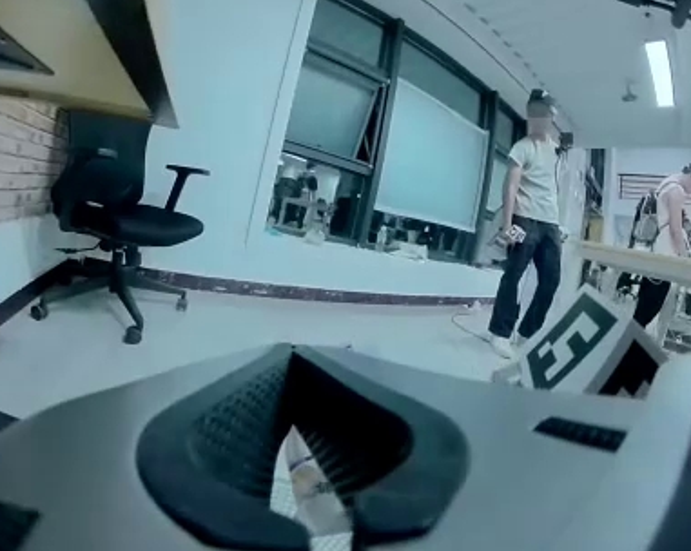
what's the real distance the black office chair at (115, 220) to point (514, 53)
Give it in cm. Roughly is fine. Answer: Roughly 400 cm
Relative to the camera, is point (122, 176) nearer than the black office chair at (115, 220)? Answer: No
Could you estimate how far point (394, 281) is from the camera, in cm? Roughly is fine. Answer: Roughly 231 cm
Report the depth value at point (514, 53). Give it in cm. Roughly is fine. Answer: Roughly 238 cm
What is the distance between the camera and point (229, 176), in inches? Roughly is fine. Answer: Roughly 54 in
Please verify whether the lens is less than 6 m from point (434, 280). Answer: Yes
